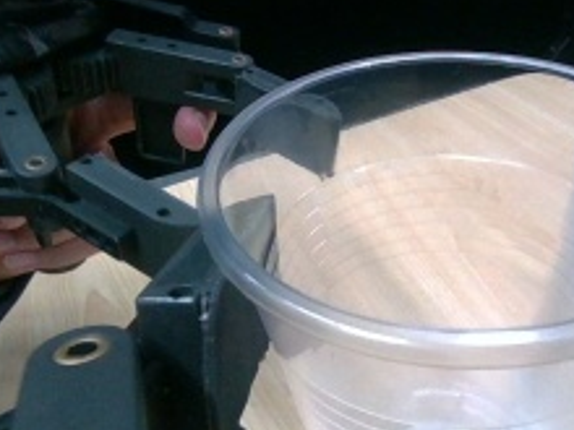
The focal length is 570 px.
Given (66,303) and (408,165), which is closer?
(408,165)

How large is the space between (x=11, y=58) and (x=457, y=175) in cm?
14.6

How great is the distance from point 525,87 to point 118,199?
0.312ft

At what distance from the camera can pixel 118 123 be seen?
22.7cm

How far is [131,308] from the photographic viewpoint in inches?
14.80

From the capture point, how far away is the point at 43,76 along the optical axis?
19.1cm

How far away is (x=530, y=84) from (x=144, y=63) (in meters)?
0.145

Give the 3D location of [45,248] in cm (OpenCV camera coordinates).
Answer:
(-8.9, 1.3, 23.0)

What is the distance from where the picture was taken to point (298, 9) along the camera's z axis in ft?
3.239

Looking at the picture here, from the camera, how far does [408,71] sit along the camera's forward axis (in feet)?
0.301

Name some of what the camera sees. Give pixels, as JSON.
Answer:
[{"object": "single cup", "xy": [460, 293]}]

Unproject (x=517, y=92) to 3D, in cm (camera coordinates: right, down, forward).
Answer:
(3.7, -2.0, 8.7)

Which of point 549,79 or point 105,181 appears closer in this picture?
point 549,79

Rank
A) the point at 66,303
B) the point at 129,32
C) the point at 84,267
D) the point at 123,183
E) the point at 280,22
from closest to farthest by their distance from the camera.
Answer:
the point at 123,183 → the point at 129,32 → the point at 66,303 → the point at 84,267 → the point at 280,22

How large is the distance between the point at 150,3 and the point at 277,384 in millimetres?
197

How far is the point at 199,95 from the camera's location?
0.200 metres

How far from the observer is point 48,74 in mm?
193

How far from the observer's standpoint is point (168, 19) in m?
0.210
